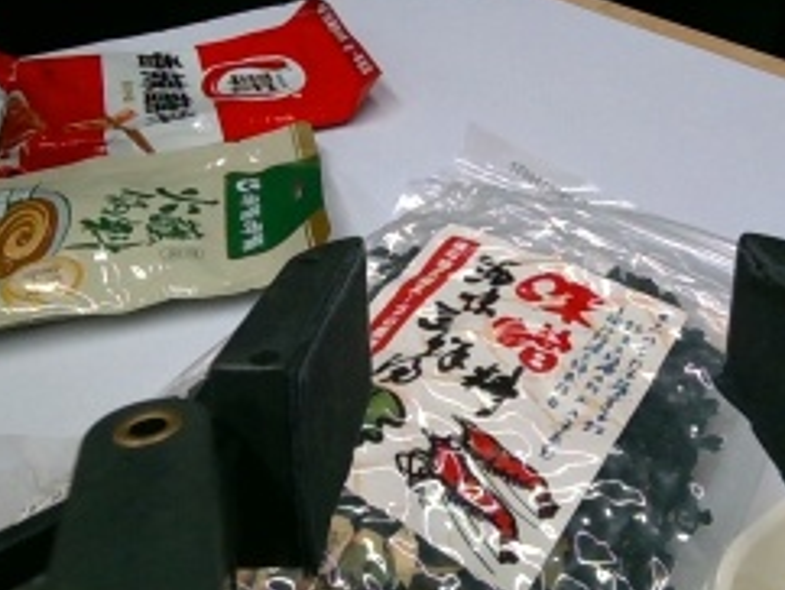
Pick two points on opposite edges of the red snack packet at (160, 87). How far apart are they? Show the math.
True size ≈ 20.2 cm
Endpoints: (4, 112), (363, 55)
Size in pixels = √((363 − 4)² + (112 − 55)²) = 363 px
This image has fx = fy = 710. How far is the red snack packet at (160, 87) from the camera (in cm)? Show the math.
Distance = focal length × true size ÷ size in pixels = 710 × 20.2 ÷ 363 = 39.5 cm
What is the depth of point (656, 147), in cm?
38.7
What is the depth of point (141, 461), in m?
0.062
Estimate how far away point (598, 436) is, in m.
0.200
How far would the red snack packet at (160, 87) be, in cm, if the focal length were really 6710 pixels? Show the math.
Distance = focal length × true size ÷ size in pixels = 6710 × 20.2 ÷ 363 = 373.4 cm
